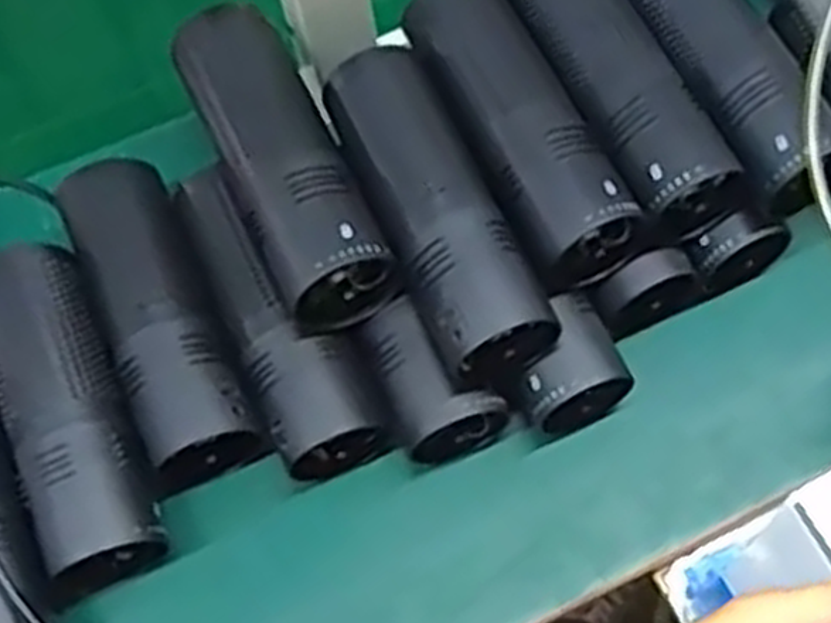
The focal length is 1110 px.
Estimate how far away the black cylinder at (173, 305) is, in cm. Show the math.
Edge pixels: (95, 162), (217, 474)
True size ≈ 17.0 cm
Size in the image = √((217 − 95)² + (474 − 162)²) = 335 px
Depth = focal length × true size ÷ size in the image = 1110 × 17.0 ÷ 335 = 56.3 cm
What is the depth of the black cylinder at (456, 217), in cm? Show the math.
Edge pixels: (356, 54), (517, 378)
True size ≈ 17.1 cm
Size in the image = √((517 − 356)² + (378 − 54)²) = 362 px
Depth = focal length × true size ÷ size in the image = 1110 × 17.1 ÷ 362 = 52.4 cm
